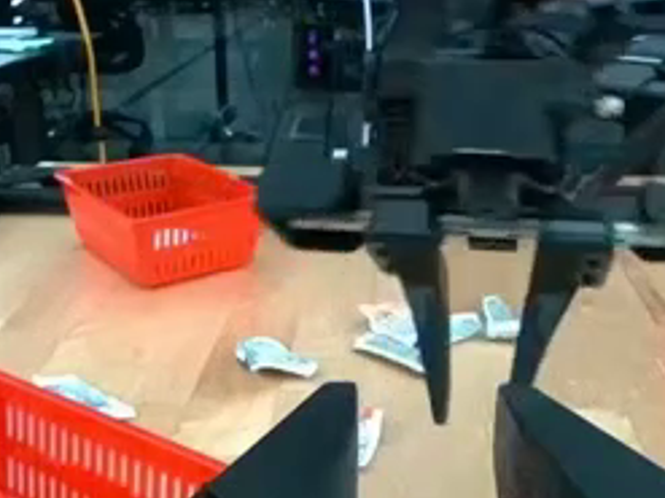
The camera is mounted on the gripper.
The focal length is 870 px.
**Is pixel (488, 437) nearer than 900 millimeters to the camera or not? True or false?**
true

**How much distance separates the camera from pixel (144, 22), in millimetres? Answer in a sentence.**
That's 3401 millimeters.

**Range to pixel (4, 189), in millimetres? Tell me briefly.**
Maybe 779 millimeters.

**Estimate how far from the lens pixel (49, 41) is. (in millimetres) Answer in a sentence.**
Its depth is about 2231 millimeters.

**What's the distance to pixel (440, 440) from the camera position, in millimetres? Answer in a sentence.**
It's roughly 435 millimeters from the lens.

